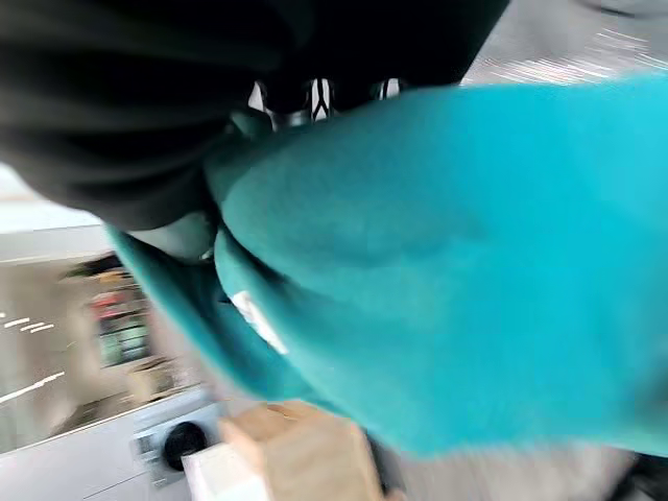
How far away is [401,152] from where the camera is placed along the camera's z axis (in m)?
0.075

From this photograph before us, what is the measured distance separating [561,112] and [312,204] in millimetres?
63

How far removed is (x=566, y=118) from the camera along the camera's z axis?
0.075m

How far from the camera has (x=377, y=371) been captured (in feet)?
0.279

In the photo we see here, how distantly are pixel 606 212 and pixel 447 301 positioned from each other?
45 millimetres

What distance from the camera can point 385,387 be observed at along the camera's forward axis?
0.284 ft

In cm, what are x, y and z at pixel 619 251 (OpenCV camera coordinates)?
(7.3, -0.3, 7.8)

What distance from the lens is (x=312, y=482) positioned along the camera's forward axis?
96.5 centimetres

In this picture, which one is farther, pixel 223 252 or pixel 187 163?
pixel 223 252

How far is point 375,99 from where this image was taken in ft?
0.251

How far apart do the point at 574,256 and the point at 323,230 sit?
6.4 centimetres

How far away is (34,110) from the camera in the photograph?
4.3cm

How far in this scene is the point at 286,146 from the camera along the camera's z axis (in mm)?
78

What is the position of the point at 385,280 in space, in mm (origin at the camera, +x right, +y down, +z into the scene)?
(15, 4, 80)

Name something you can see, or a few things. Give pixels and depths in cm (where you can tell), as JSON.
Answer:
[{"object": "small white tag", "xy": [257, 321]}, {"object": "teal cloth", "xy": [470, 251], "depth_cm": 7.8}]

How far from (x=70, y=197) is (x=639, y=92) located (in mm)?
120
